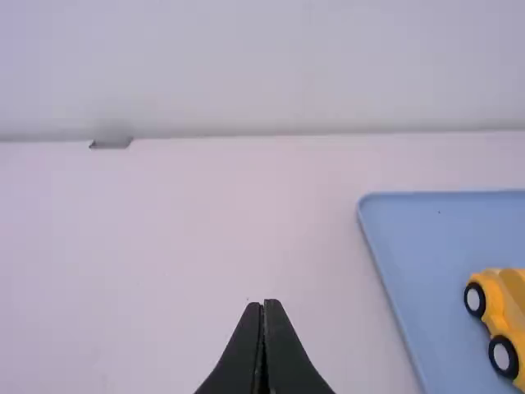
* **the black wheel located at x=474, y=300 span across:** 2.0 centimetres.
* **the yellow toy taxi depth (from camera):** 25.3 centimetres.
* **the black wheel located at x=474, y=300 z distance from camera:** 27.1 centimetres.
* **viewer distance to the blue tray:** 34.8 centimetres.
